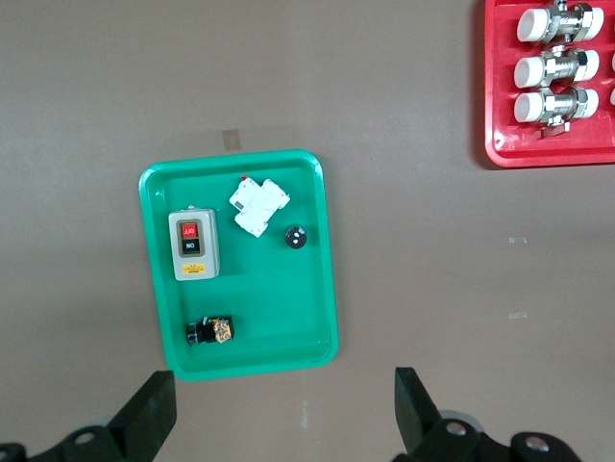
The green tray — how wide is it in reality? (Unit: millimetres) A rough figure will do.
260 mm.
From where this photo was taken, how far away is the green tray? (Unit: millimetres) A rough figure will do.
586 mm.
